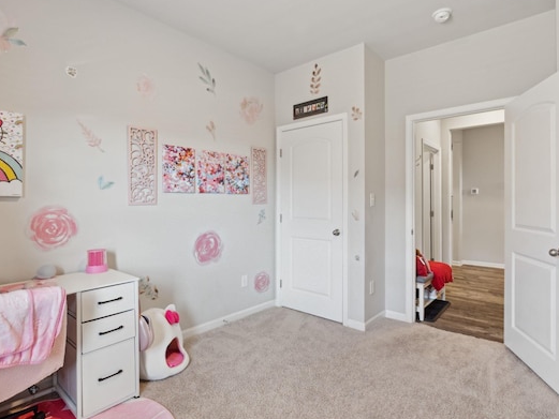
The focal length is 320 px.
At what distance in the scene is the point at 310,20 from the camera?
2566mm

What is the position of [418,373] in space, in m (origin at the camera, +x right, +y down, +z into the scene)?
(0.96, 1.13, 2.20)

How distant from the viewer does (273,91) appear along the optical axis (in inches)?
142

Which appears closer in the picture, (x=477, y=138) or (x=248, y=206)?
(x=248, y=206)

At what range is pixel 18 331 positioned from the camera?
54.0 inches

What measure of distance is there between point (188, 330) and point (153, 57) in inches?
89.2

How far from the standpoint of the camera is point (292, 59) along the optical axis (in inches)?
128

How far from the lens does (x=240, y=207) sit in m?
3.24

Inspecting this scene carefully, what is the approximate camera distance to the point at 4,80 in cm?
187

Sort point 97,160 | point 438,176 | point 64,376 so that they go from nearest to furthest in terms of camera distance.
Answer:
point 64,376, point 97,160, point 438,176

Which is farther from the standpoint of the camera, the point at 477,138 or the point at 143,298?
the point at 477,138

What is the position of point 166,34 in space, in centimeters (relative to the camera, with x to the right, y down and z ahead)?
(-91, -141, 263)

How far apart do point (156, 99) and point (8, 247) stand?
1417 mm

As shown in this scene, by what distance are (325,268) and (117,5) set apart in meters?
2.78

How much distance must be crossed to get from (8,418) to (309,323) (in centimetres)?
224

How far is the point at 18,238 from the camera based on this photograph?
191cm

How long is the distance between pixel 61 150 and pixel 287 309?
2528mm

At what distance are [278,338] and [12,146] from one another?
2.31 m

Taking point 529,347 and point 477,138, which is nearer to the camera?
point 529,347

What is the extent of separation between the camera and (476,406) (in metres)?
1.84

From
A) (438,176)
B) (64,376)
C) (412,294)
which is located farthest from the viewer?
(438,176)

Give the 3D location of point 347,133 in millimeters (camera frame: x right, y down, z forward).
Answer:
(640, -719, 3049)

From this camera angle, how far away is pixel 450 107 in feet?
9.47
